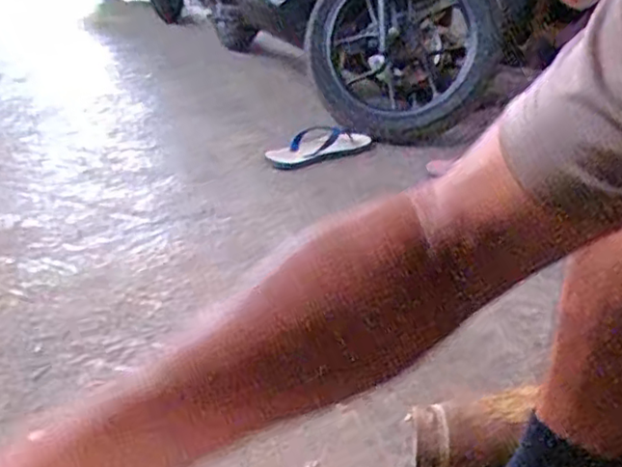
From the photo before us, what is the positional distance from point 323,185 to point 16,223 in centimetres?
62.7

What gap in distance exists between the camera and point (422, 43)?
1.575 metres

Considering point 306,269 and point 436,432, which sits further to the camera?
point 436,432

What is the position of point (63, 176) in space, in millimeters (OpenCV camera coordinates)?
(-514, -119, 1409)

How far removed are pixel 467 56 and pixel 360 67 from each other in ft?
0.973

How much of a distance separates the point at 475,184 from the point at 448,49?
1.360 m

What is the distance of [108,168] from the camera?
1367 millimetres

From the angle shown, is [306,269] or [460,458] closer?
[306,269]

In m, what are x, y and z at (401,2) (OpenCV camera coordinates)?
(0.209, -0.532, 1.518)

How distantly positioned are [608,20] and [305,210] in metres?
1.247

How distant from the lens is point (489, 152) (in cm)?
33.6

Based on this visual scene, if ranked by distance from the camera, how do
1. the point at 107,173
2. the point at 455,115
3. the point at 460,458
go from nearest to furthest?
the point at 460,458
the point at 107,173
the point at 455,115

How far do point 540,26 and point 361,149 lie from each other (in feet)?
2.302

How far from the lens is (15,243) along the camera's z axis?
121.2 cm

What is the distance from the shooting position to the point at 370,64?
1.557 m

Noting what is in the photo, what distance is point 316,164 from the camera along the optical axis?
1.449 metres

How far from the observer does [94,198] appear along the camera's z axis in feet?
4.292

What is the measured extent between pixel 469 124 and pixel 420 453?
1.160 meters

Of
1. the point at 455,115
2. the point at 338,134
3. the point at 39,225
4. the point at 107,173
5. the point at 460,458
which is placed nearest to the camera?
the point at 460,458

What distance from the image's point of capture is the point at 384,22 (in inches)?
59.63

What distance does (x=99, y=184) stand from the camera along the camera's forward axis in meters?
1.298

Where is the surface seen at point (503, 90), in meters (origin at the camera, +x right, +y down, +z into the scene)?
(0.521, -0.387, 1.768)
